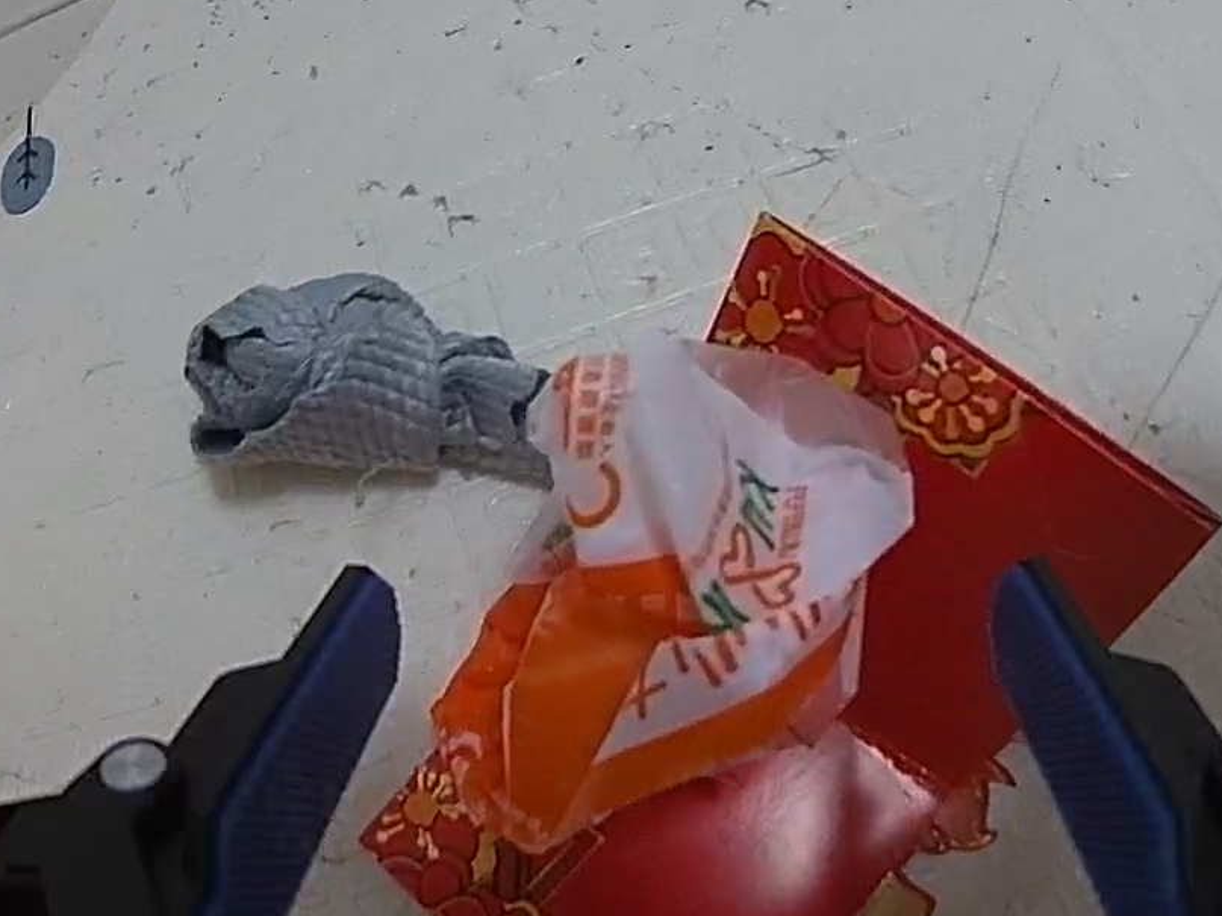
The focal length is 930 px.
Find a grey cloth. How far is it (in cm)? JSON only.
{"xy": [321, 374], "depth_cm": 16.7}
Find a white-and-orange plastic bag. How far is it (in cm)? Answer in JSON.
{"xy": [674, 627], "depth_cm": 10.2}
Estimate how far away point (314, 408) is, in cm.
16.5
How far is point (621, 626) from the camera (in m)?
0.107
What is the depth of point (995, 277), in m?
0.219
